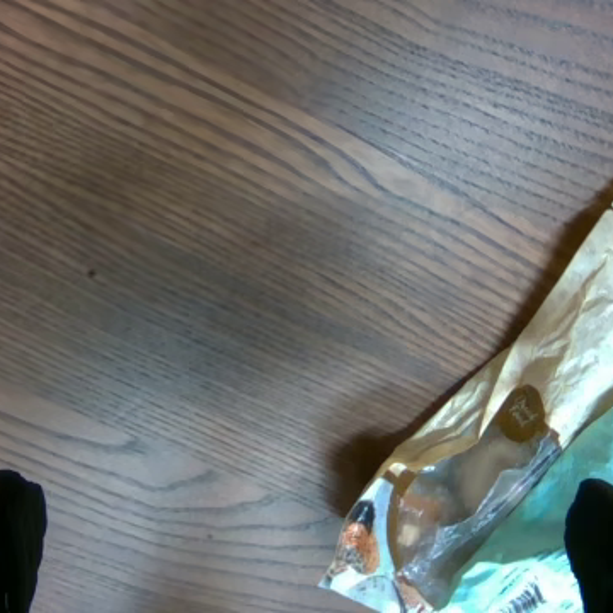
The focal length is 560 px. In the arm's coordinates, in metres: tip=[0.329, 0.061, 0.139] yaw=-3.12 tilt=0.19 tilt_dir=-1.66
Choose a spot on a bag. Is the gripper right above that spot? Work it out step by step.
Bag: at (605, 392)
Where the gripper would land: (290, 297)
Error right in the picture ~ 0.118 m
Error up in the picture ~ -0.027 m
Picture right, in the arm's axes = (cos(yaw), sin(yaw)) = (cos(-3.12), sin(-3.12)) = (-1.000, -0.022)
Picture up, in the arm's axes = (-sin(yaw), cos(yaw)) = (0.022, -1.000)
Move = error right * picture right + error up * picture up = 0.118 * (-1.000, -0.022) + (-0.027) * (0.022, -1.000) = (-0.119, 0.024) m
Target = tip + move = (0.329, 0.061) + (-0.119, 0.024) = (0.210, 0.085) m
Distance to move = sqrt((-0.119)**2 + 0.024**2) = 0.121 m
Lined up (within 0.02 m)? 0.121 >= 0.02, so no
